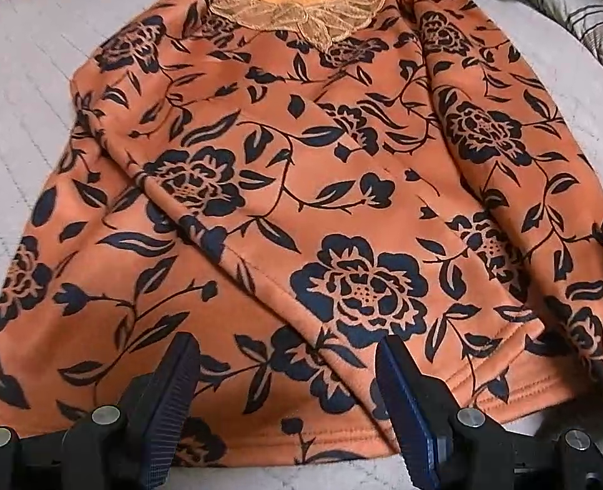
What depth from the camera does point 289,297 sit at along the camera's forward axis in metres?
0.194

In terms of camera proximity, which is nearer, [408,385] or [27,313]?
[408,385]

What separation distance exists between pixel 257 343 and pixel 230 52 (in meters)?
0.266

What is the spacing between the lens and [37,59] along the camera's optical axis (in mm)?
363

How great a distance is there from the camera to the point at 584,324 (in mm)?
175

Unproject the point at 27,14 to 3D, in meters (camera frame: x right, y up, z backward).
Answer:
(-0.427, 0.370, -0.408)

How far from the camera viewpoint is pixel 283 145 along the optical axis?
245mm

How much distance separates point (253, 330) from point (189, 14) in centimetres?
31.5

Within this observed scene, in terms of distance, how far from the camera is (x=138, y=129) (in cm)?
25.5

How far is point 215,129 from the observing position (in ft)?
0.814

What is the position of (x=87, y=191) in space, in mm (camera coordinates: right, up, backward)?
(-144, 37, -231)

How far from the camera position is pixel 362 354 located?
7.40 inches

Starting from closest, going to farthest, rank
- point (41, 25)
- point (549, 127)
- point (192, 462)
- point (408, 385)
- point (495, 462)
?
point (495, 462) → point (408, 385) → point (192, 462) → point (549, 127) → point (41, 25)

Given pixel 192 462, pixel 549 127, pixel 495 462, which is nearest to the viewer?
pixel 495 462

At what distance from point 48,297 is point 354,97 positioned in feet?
0.833

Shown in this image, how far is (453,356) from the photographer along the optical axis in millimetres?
195

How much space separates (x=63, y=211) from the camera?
8.58 inches

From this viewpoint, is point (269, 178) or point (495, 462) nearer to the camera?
point (495, 462)

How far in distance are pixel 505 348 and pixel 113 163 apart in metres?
0.280

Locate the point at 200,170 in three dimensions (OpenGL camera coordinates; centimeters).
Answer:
(-6.3, 4.7, -23.2)

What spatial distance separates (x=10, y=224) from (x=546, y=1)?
76.4 centimetres

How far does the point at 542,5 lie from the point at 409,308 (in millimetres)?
607
